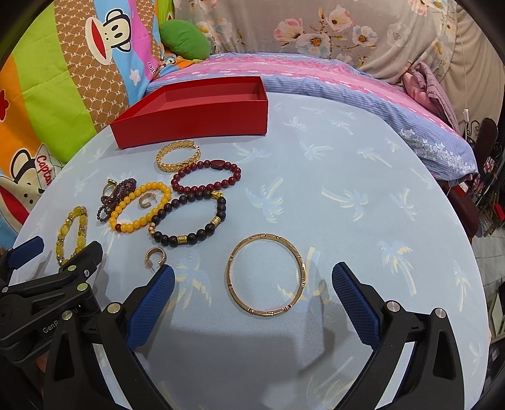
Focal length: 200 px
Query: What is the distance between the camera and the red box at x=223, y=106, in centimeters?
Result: ~21.9 centimeters
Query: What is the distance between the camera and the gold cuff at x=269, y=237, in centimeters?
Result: ~15.0 centimeters
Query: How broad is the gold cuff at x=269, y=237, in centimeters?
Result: ~5.6 centimeters
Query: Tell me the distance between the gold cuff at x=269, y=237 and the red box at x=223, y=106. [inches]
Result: ~6.9 inches
